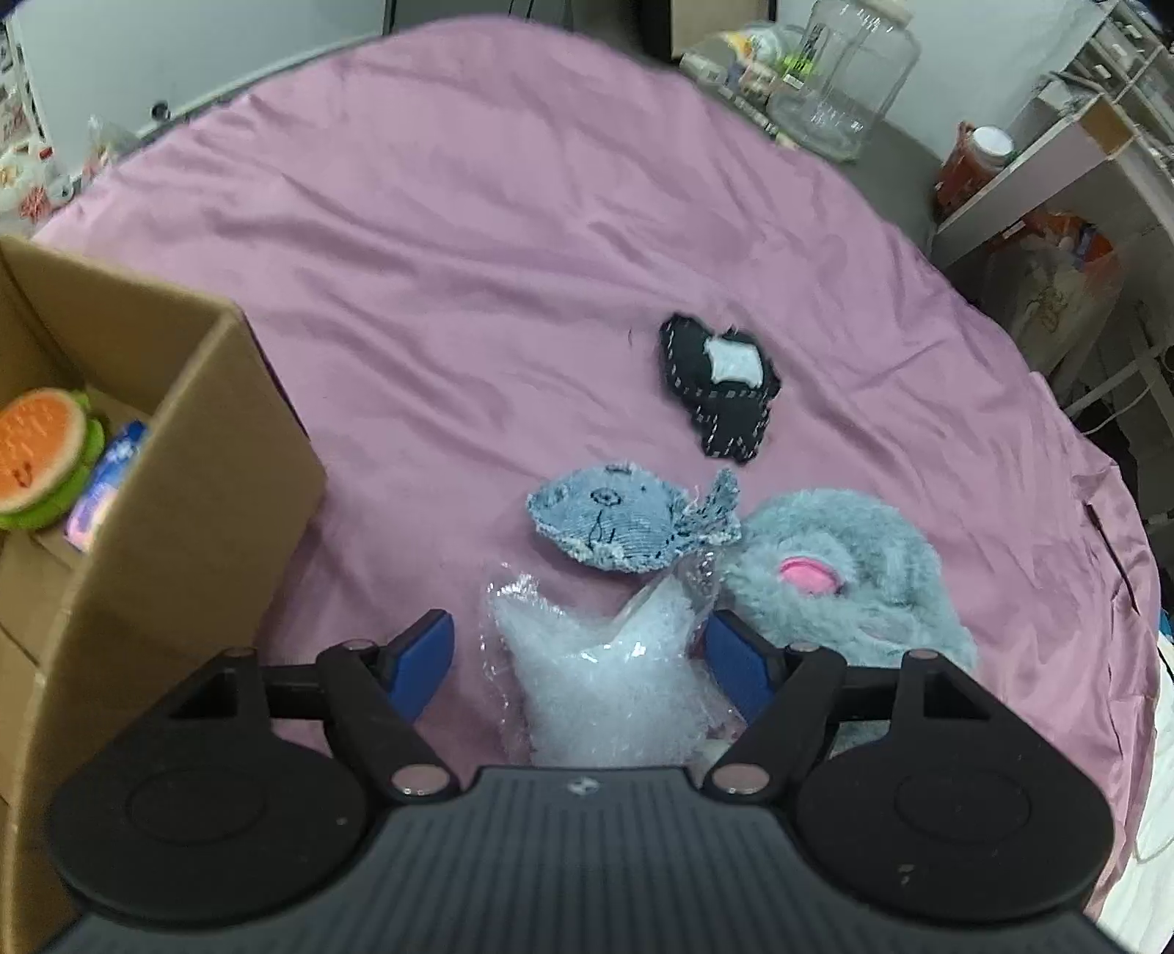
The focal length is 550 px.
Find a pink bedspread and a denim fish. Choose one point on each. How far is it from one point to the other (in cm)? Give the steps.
Pink bedspread: pixel (456, 221), depth ≈ 23.8 cm
Denim fish: pixel (624, 525), depth ≈ 16.6 cm
Offset in the image plane ≈ 15.9 cm
Depth offset = 23.8 - 16.6 = 7.2 cm
Distance = √(offset in the image plane² + depth offset²) = √(15.9² + 7.2²) = 17.5 cm
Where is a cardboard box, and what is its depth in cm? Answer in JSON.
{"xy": [184, 470], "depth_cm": 9.0}
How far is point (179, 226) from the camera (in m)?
0.201
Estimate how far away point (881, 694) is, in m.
0.081
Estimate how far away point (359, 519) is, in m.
0.172
